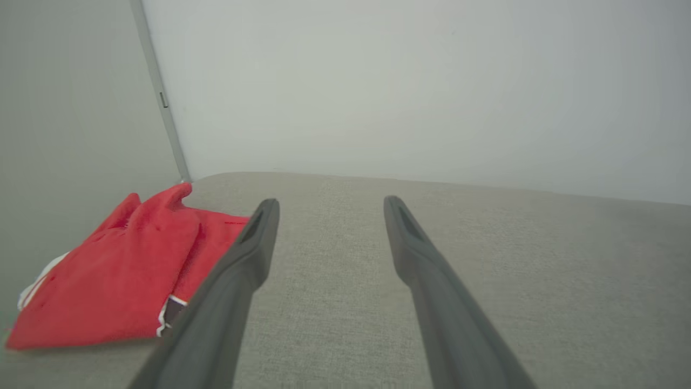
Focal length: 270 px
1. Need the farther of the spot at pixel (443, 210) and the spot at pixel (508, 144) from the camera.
the spot at pixel (508, 144)
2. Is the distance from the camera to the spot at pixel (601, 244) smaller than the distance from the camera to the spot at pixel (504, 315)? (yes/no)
no
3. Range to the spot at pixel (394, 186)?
17.9 inches
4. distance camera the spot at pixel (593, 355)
7.8 inches
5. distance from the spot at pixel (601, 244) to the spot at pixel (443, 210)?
7.5 inches
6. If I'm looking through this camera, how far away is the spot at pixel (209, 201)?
16.1 inches
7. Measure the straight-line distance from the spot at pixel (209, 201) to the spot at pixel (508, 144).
24.3 inches
